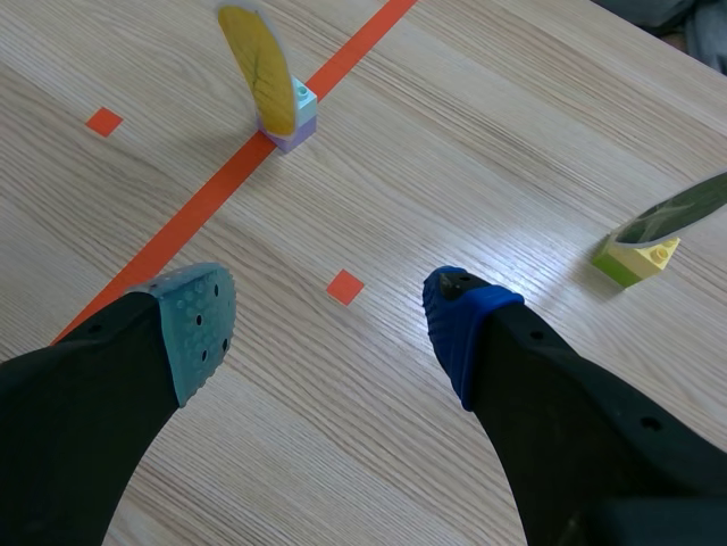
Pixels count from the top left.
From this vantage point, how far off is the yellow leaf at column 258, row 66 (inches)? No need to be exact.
11 in
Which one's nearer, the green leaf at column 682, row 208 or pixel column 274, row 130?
the green leaf at column 682, row 208
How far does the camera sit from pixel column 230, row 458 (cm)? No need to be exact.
27 cm
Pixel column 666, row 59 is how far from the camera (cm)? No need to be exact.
46 cm
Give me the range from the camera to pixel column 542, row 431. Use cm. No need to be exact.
8 cm
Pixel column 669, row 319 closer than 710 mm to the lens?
yes
